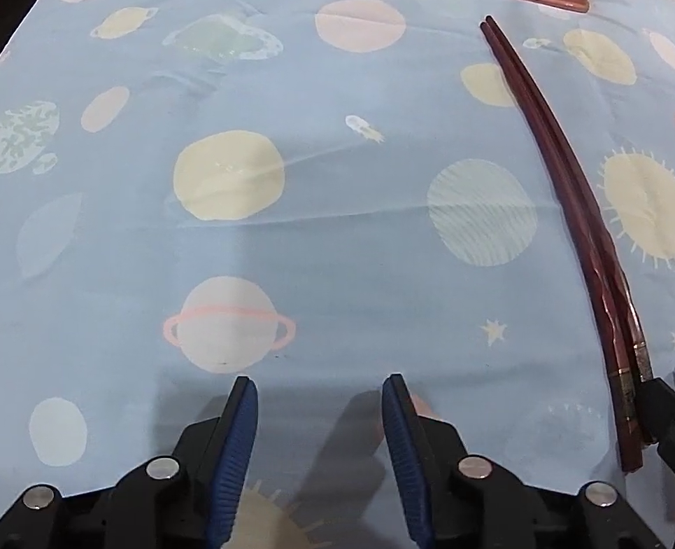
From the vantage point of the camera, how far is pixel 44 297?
0.475ft

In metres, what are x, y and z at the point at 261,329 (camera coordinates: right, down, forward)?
(-0.026, 0.019, 0.144)

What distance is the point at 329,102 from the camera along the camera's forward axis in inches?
7.29

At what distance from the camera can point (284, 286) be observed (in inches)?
5.92

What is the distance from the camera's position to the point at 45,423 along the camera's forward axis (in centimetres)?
12.5

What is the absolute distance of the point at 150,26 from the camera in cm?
21.1

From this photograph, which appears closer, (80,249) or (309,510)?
(309,510)

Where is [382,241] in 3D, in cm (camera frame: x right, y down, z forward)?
(1.7, -1.2, 15.8)

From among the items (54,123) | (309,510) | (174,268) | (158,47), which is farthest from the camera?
(158,47)

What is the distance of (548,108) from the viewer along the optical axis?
0.187 m

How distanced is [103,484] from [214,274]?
0.283 ft

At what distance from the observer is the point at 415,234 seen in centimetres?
15.9

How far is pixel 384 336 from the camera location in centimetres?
14.4

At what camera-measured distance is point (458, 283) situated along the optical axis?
0.497 ft

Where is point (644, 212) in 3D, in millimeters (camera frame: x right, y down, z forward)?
(148, -29, 167)

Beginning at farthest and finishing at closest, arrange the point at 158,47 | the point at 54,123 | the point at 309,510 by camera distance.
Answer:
the point at 158,47 → the point at 54,123 → the point at 309,510

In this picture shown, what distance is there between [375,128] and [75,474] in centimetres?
18.2

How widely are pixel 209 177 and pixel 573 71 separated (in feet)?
0.684

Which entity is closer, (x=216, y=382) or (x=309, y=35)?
(x=216, y=382)

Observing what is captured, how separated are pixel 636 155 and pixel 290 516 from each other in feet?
0.749

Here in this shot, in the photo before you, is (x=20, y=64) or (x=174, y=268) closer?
(x=174, y=268)

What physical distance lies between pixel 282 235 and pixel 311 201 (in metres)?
0.018

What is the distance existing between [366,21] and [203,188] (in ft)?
0.448
